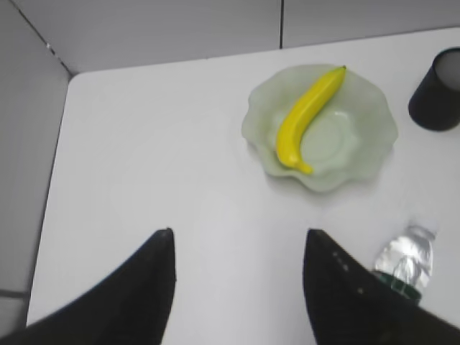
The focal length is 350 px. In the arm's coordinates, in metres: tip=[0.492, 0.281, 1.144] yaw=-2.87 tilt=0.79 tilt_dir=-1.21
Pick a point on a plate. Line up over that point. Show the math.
Plate: pixel (374, 154)
Going straight down, the gripper lands at: (257, 301)
Error right in the image ≈ 0.167 m
Error up in the image ≈ 0.190 m
Image right, in the arm's axes = (cos(yaw), sin(yaw)) = (cos(-2.87), sin(-2.87)) = (-0.963, -0.268)
Image up, in the arm's axes = (-sin(yaw), cos(yaw)) = (0.268, -0.963)
Move = error right × image right + error up × image up = 0.167 × (-0.963, -0.268) + 0.190 × (0.268, -0.963) = (-0.110, -0.228) m
Goal = tip + move = (0.492, 0.281) + (-0.110, -0.228) = (0.382, 0.053) m
Length of the move = √((-0.110)² + (-0.228)²) = 0.253 m
Lined up to begin with (within 0.02 m)? 0.253 ≥ 0.02, so no
